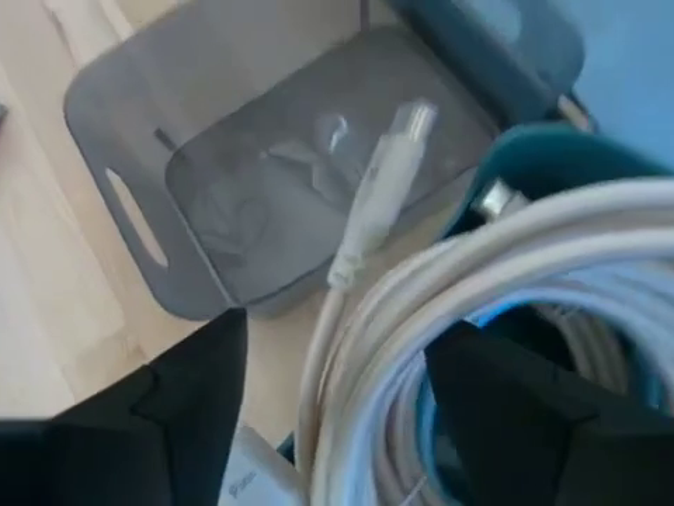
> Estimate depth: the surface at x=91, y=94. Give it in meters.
0.206
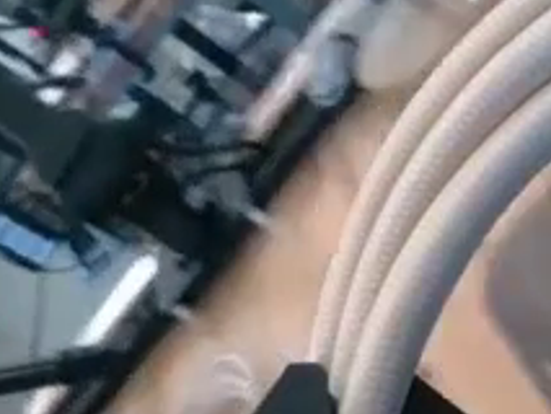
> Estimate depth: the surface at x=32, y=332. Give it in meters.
4.446
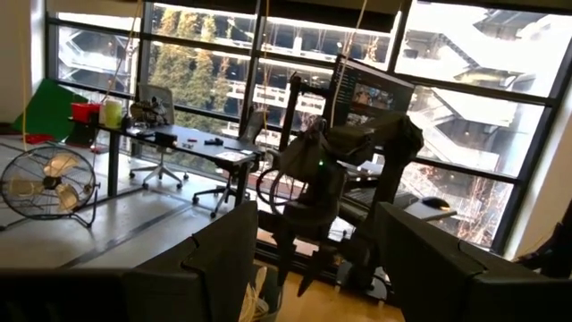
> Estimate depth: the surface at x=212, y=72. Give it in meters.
3.528
